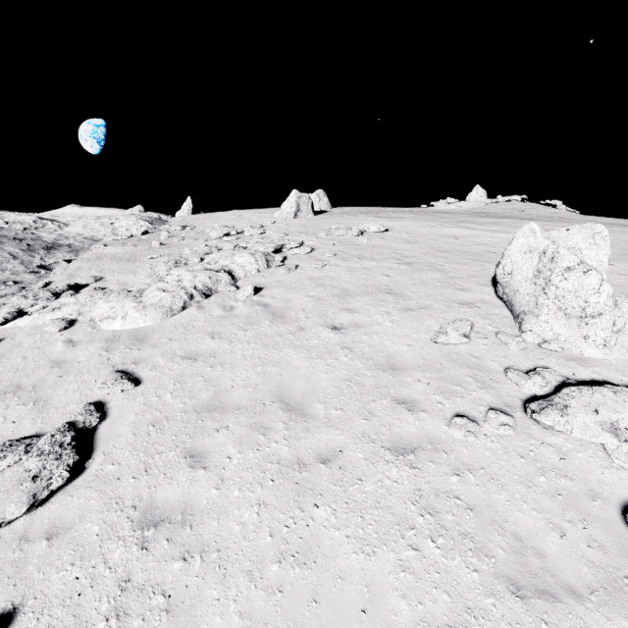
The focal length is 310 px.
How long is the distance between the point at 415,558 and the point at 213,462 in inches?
137

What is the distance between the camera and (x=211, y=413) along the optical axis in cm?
658

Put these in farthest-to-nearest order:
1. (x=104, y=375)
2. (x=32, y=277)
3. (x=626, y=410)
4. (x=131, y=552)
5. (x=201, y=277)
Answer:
(x=32, y=277) → (x=201, y=277) → (x=104, y=375) → (x=626, y=410) → (x=131, y=552)

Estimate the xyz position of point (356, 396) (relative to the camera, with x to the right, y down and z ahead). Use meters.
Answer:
(0.91, 1.77, 6.70)

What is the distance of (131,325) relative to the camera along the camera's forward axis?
10.1 meters

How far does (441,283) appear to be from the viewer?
11555mm

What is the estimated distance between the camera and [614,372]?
267 inches

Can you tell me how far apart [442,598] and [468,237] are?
1705 centimetres

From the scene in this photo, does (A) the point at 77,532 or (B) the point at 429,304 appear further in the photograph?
(B) the point at 429,304

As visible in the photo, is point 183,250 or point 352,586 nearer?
point 352,586

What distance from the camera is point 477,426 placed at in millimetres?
5707

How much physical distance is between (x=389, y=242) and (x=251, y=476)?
14.5 metres

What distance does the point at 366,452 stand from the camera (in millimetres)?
5504

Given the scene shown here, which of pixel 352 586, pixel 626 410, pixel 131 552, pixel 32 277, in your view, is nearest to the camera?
pixel 352 586

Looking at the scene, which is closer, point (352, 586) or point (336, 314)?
point (352, 586)

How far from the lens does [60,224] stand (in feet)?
77.5

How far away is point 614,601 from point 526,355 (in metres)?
4.77

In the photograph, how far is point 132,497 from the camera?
510 centimetres

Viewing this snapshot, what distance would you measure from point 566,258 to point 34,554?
11.2 m

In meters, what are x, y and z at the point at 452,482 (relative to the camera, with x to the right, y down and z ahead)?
(2.19, 2.65, 4.95)

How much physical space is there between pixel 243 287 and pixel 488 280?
9.22 metres

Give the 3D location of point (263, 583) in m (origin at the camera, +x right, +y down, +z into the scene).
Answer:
(-0.65, 3.44, 4.01)

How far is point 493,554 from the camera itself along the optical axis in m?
4.10
